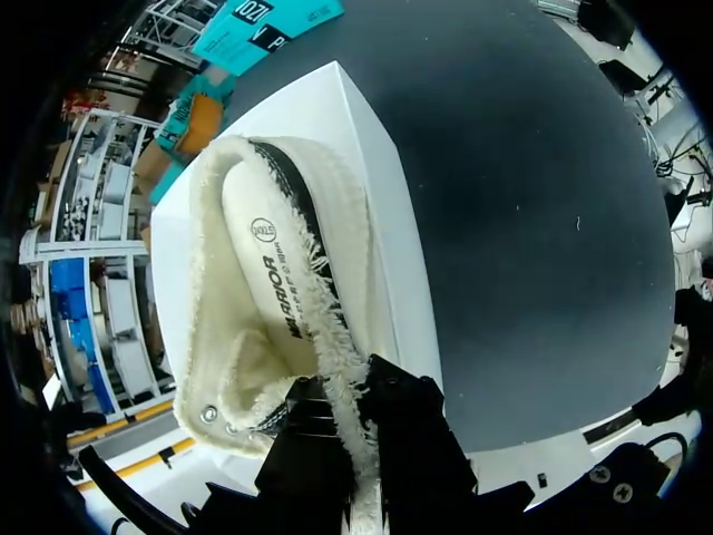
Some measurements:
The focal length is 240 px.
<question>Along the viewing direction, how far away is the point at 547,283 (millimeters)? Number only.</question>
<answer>182</answer>
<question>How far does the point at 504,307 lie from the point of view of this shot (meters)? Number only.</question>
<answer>0.20</answer>
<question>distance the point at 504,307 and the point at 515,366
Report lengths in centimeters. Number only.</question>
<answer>7</answer>
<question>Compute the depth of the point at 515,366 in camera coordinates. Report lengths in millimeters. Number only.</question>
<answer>197</answer>
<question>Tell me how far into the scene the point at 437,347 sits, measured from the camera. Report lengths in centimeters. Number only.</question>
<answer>22</answer>
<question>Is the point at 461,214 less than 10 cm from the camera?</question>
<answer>no</answer>
